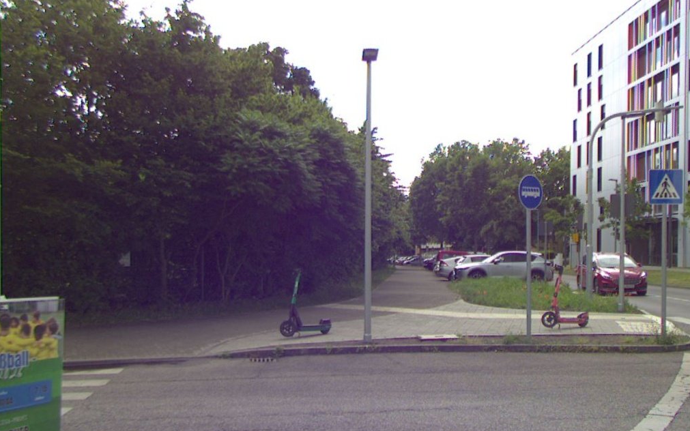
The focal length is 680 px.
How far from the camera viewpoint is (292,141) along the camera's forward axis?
1691cm

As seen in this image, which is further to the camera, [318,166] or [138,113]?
[318,166]

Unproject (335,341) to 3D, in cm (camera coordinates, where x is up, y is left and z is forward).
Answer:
(-220, 18, 1220)

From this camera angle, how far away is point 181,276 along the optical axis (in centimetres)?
2072

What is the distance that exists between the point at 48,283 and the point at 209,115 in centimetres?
562

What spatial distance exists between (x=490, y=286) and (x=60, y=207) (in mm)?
15148

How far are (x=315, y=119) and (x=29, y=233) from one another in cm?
845

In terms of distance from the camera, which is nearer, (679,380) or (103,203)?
(679,380)

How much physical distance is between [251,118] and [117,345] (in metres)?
6.92

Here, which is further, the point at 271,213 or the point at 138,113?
the point at 271,213

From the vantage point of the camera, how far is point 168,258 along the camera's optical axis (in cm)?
2059

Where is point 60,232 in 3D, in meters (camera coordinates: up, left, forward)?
(-0.39, 6.77, 16.14)

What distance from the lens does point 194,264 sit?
18.9 meters

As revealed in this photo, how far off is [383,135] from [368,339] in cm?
2083

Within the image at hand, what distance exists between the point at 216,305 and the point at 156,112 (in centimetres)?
506

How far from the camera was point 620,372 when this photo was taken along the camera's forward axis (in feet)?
28.9

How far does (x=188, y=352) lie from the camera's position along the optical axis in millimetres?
11311

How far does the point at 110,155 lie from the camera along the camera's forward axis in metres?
15.9

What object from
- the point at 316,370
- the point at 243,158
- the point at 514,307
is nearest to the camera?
the point at 316,370

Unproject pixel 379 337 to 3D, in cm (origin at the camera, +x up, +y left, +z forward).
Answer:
(-219, -63, 1244)

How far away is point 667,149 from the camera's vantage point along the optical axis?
52144mm

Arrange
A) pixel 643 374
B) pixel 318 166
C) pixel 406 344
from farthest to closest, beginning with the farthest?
pixel 318 166 → pixel 406 344 → pixel 643 374

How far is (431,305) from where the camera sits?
57.8ft
